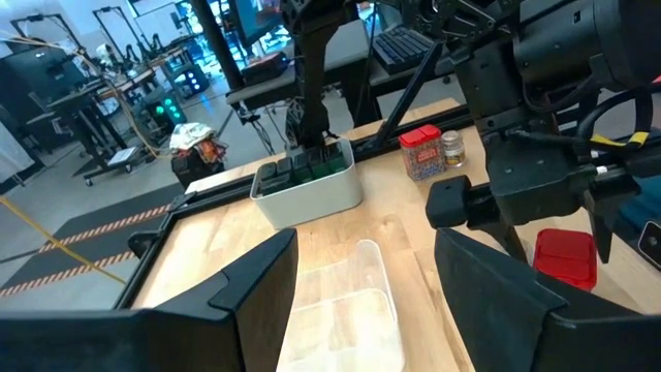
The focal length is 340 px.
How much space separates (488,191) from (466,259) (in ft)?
0.807

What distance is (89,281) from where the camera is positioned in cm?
232.0

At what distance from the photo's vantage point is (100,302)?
81.41 inches

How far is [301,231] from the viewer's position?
0.599m

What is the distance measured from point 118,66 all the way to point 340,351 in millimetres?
4807

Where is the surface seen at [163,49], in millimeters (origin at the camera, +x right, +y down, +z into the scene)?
(-2332, -1928, 4569)

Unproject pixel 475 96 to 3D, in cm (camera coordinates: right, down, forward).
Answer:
(11.4, -7.4, 26.6)

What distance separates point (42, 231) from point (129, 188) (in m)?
2.716

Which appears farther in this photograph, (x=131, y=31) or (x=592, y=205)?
(x=131, y=31)

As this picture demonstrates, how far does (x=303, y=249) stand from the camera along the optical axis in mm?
557

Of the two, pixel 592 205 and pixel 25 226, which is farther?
pixel 25 226

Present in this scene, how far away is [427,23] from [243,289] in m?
0.259

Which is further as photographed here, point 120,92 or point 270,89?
point 120,92

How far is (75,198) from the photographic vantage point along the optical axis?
381.4cm

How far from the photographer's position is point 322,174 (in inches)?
24.50

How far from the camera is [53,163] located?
17.401 feet

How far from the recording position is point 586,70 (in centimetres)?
20.2
